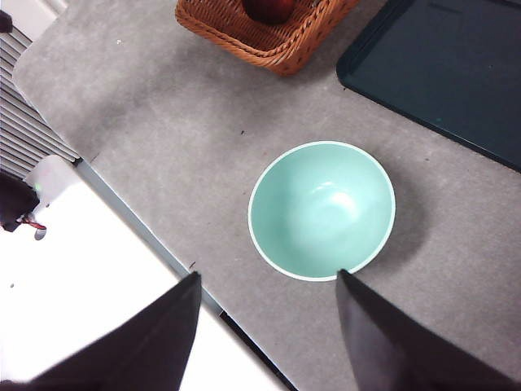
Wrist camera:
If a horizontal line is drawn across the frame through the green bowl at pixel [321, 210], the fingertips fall below it.
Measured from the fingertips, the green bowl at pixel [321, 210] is 236 mm away.
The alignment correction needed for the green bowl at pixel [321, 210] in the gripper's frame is 52 mm right and 70 mm down.
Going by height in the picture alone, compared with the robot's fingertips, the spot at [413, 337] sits lower.
